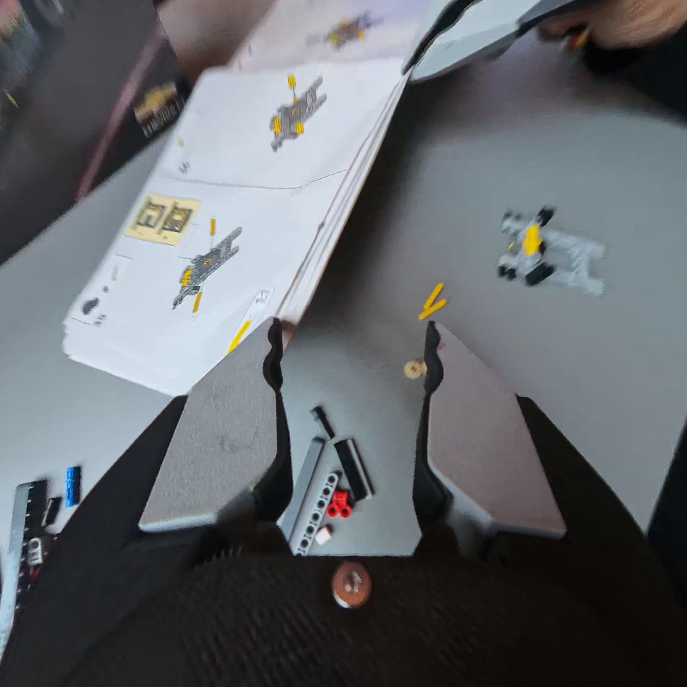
The surface at x=303, y=490 appears at a camera distance of 21 centimetres.
Relative to the camera, the surface at x=611, y=311 sits at a depth of 25 centimetres.
In camera coordinates, the surface at x=659, y=126 has a depth of 30 centimetres.
